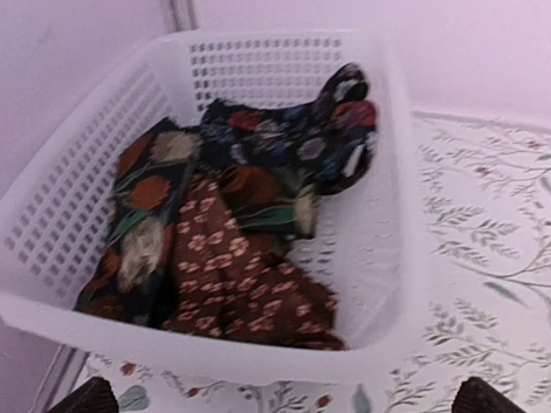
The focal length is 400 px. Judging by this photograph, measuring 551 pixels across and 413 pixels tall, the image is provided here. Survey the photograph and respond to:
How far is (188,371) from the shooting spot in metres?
0.15

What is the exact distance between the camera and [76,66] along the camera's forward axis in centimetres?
30.7

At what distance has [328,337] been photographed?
0.708 ft

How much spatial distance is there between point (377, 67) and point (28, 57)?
29.2 centimetres

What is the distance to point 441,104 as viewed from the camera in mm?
440

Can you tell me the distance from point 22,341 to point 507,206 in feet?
1.42

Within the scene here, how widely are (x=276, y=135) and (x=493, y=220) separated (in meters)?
0.22

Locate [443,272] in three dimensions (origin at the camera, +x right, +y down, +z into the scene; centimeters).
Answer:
(12.9, 5.0, 28.5)

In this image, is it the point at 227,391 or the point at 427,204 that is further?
the point at 427,204

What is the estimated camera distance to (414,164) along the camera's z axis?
21.8 cm

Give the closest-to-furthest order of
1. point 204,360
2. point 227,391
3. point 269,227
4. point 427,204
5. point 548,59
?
point 204,360
point 227,391
point 269,227
point 427,204
point 548,59

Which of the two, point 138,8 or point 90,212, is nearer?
point 90,212

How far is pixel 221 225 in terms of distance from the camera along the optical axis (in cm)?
28.1

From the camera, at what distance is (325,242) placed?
0.32 meters

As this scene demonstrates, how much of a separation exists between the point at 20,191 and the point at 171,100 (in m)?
0.22

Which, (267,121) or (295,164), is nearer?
(295,164)

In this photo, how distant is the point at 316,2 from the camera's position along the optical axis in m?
0.40

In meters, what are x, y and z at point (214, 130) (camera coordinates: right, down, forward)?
(-0.058, -0.073, 0.374)

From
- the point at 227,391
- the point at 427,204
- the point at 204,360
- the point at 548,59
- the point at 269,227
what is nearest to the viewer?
the point at 204,360

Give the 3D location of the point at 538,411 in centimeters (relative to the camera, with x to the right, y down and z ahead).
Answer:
(17.1, 13.4, 19.7)

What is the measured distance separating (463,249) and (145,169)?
271mm

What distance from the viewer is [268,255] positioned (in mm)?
279

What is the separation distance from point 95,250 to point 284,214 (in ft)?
0.52
